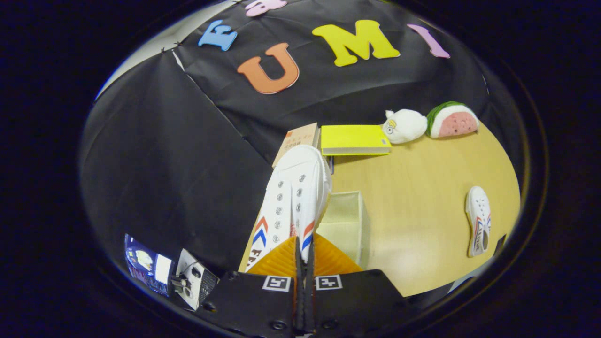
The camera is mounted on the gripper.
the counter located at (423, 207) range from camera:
0.319 m
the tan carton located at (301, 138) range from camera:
0.643 m
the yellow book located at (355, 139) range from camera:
0.548 m
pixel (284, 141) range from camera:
0.693 m
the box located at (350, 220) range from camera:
0.401 m
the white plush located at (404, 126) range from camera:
0.454 m
